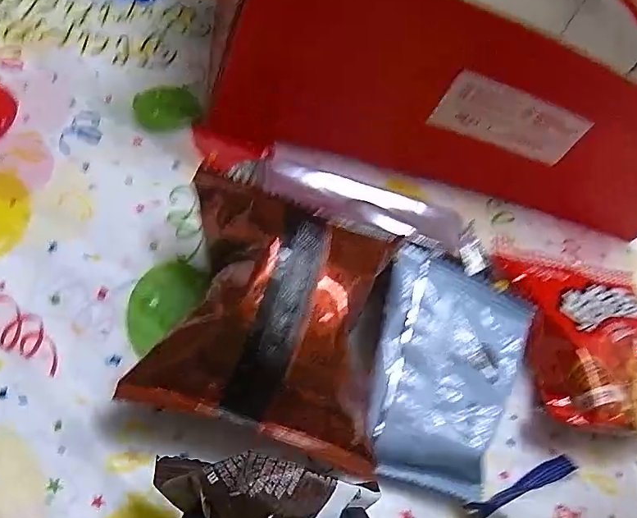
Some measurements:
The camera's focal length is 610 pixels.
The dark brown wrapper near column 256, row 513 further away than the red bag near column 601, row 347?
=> No.
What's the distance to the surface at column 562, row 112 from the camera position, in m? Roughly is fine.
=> 0.28 meters or so.
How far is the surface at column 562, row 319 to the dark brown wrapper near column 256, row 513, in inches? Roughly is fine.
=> Best guess: 7 inches.
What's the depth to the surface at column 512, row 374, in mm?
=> 227 millimeters, roughly.
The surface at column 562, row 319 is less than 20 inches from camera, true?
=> Yes.
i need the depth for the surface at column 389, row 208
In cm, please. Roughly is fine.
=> Approximately 27 centimeters.
